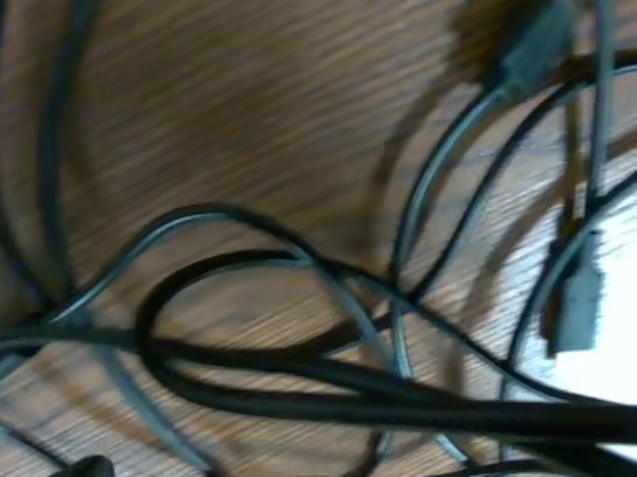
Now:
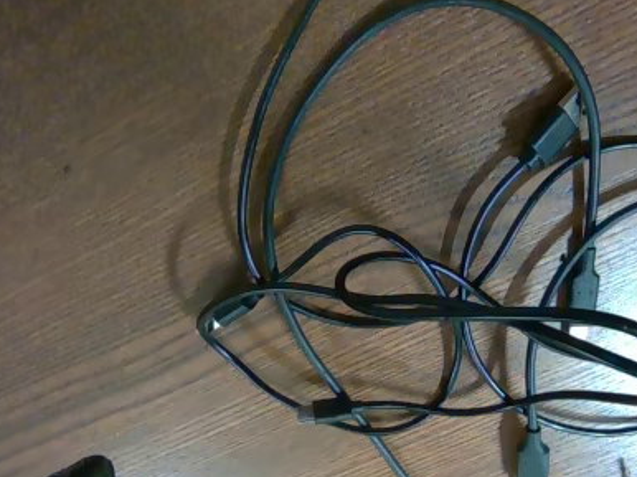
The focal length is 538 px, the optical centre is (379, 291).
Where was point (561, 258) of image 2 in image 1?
[548, 248]
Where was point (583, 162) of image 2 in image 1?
[581, 93]
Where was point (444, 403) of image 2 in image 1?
[376, 472]
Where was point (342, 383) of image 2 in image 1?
[215, 454]
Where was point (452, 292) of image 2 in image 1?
[377, 312]
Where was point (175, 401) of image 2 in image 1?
out of view
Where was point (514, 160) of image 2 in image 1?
[471, 90]
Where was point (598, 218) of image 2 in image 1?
[603, 183]
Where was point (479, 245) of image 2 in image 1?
[418, 231]
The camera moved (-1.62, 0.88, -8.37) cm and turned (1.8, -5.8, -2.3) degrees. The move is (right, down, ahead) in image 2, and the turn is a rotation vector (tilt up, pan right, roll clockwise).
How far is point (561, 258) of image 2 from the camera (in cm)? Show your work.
Same point in image 1: (548, 248)
Lens distortion: small
Corrected for the turn = (548, 248) rotated by (-1.8, 5.8, 2.3) degrees = (611, 272)
Parallax in x = 611 - 561 = 50 px
Pixels from centre = 611 - 379 = 232 px
Depth = (focal length * move right - pixels from centre * move ahead) / parallax = (538 * (-1.62) - 232 * (-8.37)) / 50 = (-871.56 - (-1941.84)) / 50 = 1070.28 / 50 = 21.4 cm
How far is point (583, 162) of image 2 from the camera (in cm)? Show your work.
Same point in image 1: (581, 93)
Lens distortion: small
Corrected for the turn = (581, 93) rotated by (-1.8, 5.8, 2.3) degrees = (651, 113)
Parallax in x = 651 - 583 = 68 px
Pixels from centre = 651 - 379 = 272 px
Depth = (focal length * move right - pixels from centre * move ahead) / parallax = (538 * (-1.62) - 272 * (-8.37)) / 68 = (-871.56 - (-2276.64)) / 68 = 1405.08 / 68 = 20.7 cm
